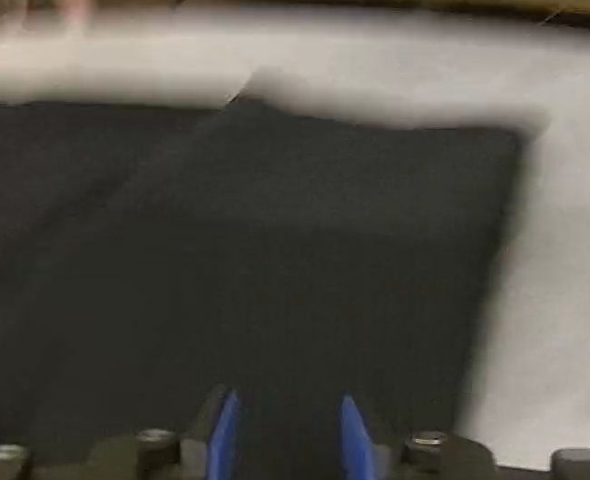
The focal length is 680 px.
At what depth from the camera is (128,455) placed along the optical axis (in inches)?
3.50

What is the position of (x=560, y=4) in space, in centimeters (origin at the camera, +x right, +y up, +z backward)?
(57.9, 51.6, -133.5)

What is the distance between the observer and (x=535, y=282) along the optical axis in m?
0.289

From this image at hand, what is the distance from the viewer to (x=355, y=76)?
452mm

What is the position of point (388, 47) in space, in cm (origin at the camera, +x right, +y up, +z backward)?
(6.8, 14.0, -47.7)

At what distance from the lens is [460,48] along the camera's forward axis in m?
0.461

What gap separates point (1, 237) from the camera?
34.2 cm

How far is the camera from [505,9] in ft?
4.872

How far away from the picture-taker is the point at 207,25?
1.852ft

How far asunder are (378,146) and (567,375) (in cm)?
16.0

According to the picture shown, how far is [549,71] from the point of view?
0.425 metres

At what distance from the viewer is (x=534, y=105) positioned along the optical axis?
15.54 inches

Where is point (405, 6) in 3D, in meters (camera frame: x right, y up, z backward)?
(0.285, 0.602, -1.660)
